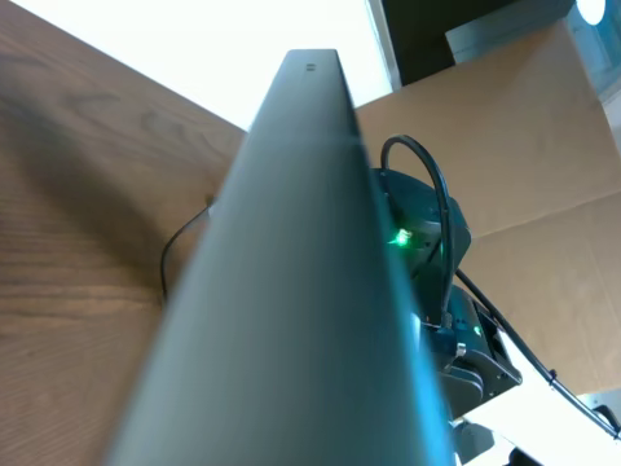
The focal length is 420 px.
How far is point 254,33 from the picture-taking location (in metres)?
0.682

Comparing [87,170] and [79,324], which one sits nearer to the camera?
[79,324]

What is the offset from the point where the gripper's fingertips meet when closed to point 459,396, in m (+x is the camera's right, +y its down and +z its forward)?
(0.093, 0.072, 0.171)

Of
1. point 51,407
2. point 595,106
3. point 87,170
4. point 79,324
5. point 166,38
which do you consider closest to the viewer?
point 51,407

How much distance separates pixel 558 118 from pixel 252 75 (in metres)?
0.676

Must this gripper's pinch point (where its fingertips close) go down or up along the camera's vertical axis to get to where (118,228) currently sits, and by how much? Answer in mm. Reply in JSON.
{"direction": "up", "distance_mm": 39}

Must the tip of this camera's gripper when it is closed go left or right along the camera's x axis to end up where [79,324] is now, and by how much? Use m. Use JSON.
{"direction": "left", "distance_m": 0.228}

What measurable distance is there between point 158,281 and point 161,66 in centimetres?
36.2

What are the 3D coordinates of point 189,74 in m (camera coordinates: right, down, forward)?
(-0.208, -0.274, 0.736)

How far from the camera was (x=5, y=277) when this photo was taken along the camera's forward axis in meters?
0.364

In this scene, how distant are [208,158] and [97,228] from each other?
361 mm

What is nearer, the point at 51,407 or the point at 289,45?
the point at 51,407

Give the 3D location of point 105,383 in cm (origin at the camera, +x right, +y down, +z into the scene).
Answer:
(-20.2, 14.9, 42.2)

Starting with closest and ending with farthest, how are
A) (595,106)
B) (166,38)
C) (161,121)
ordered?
(166,38) → (161,121) → (595,106)

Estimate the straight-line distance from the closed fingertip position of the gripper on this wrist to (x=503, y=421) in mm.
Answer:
264

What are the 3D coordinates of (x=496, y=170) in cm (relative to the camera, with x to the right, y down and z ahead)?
(43.3, -14.6, 95.8)

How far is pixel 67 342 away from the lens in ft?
1.310

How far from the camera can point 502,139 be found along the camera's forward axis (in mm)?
954

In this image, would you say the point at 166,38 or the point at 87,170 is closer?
the point at 87,170

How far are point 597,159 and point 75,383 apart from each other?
1.023m

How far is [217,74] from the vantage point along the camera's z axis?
0.766 m

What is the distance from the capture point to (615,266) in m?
0.871

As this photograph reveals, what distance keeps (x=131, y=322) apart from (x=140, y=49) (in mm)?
402

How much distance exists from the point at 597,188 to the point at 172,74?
0.893 m

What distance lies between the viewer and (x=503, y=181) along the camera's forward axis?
0.952 m

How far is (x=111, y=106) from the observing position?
58.1 cm

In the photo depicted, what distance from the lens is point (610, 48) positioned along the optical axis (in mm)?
2879
